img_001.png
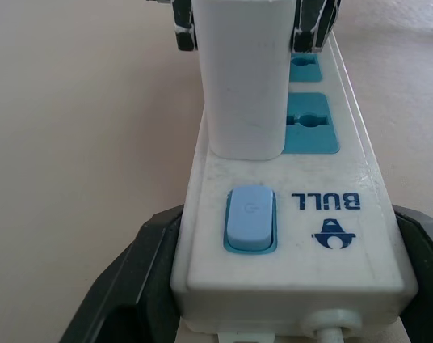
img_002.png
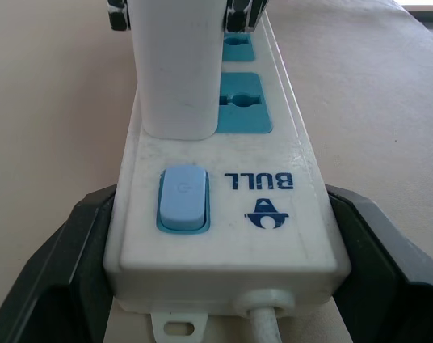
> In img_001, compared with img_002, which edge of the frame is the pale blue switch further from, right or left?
Left
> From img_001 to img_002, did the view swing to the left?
No
